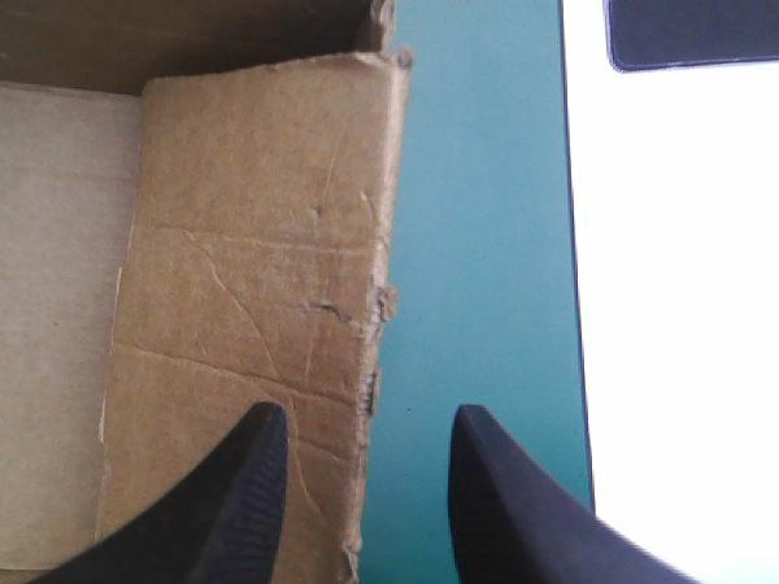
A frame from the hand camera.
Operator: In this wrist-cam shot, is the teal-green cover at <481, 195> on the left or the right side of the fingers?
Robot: Right.
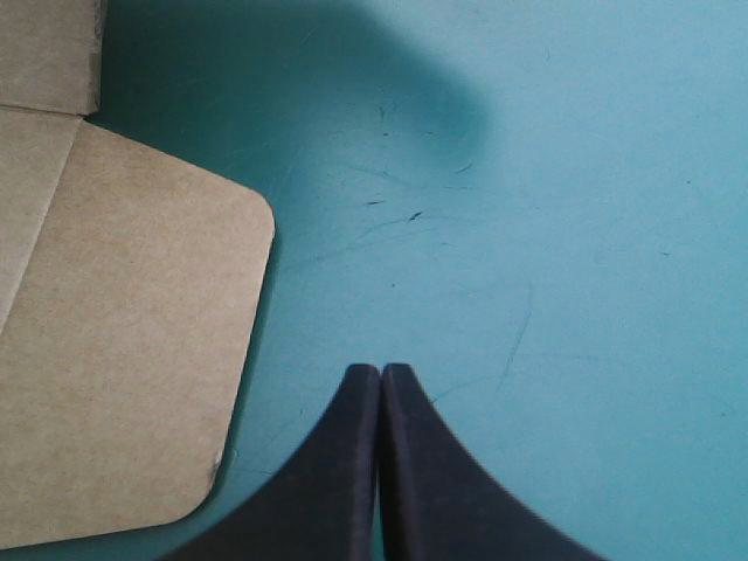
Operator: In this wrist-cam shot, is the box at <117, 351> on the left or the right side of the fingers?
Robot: Left.
